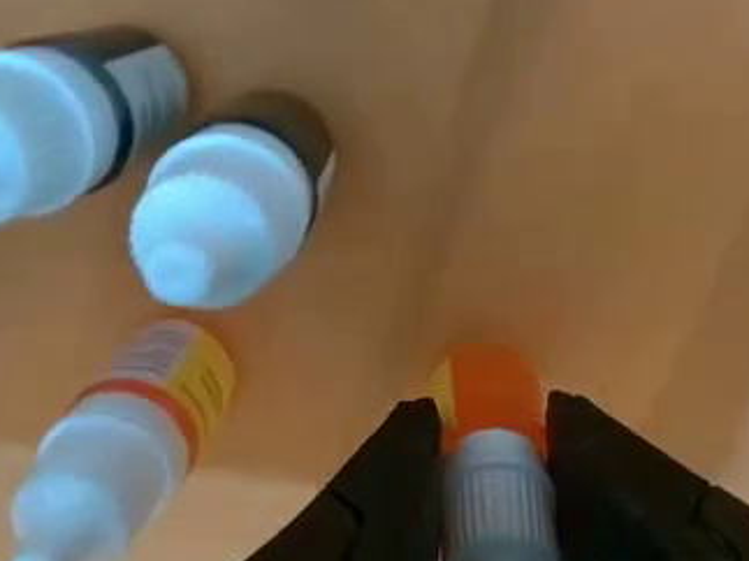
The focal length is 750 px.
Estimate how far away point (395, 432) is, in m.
0.091
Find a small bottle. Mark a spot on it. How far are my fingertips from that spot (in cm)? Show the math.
Where the fingertips would meet: pixel (484, 417), depth ≈ 11.0 cm
Small bottle: pixel (15, 135), depth ≈ 7.6 cm
Ahead = object depth - fingertip depth = 7.6 - 11.0 = -3.4 cm
Right of the fingertips ≈ -5.1 cm
Down from the fingertips ≈ -3.4 cm
Distance = sqrt(ahead^2 + right^2 + down^2) = sqrt((-3.4)^2 + (-5.1)^2 + (-3.4)^2) = 7.0 cm
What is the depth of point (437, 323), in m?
0.123
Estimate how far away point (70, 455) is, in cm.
9.6
